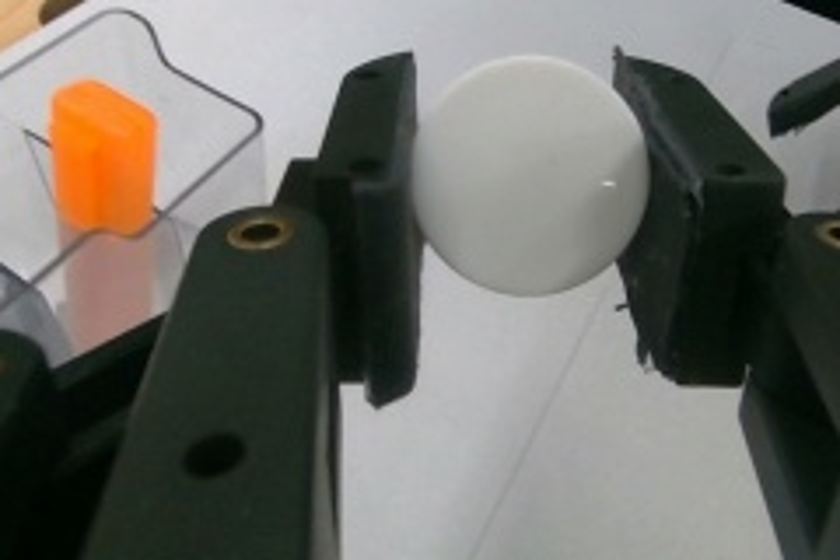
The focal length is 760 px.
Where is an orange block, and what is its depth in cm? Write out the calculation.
Pixel: (99, 155)
Endpoints: (54, 159), (155, 159)
Span in pixels = 155 - 54 = 101 px
Real span ≈ 2.4 cm
Depth = focal length × real span / span in pixels = 760 × 2.4 / 101 = 18.1 cm
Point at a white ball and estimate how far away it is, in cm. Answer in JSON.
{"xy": [526, 173], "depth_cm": 9.2}
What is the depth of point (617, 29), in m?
0.443
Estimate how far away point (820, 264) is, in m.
0.071
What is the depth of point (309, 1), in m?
0.418
